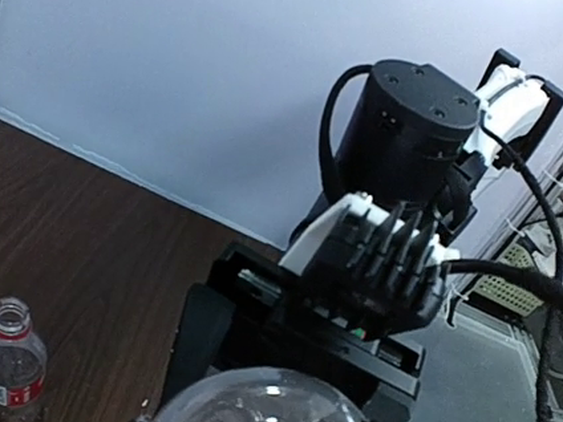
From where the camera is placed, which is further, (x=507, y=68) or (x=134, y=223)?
(x=134, y=223)

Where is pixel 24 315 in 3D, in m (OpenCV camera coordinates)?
(-0.181, 0.074, 0.274)

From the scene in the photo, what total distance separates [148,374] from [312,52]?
19.75 inches

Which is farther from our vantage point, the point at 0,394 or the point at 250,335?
the point at 0,394

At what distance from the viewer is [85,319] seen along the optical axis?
0.468m

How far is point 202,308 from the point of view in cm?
16.7

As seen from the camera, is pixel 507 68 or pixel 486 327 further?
pixel 486 327

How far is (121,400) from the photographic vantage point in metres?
0.413

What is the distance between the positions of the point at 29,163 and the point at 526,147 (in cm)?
69.0

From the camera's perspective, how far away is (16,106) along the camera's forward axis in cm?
73.0

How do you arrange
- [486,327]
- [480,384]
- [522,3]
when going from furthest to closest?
[486,327]
[480,384]
[522,3]

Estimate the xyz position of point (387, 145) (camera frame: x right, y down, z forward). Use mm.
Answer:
(47, -29, 192)

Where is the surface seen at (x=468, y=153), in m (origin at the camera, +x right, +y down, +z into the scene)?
(0.133, -0.041, 0.297)

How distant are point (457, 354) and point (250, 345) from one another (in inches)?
26.33

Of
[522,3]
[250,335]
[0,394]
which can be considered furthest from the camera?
[522,3]

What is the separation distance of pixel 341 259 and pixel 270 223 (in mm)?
690

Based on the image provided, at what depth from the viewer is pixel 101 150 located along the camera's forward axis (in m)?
0.761

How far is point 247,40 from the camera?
25.44 inches

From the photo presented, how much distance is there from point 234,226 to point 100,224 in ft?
0.871

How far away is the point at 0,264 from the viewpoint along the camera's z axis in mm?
461

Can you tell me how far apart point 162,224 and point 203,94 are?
0.218 meters

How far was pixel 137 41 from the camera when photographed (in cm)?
65.8

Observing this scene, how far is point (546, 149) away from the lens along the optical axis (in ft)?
2.216
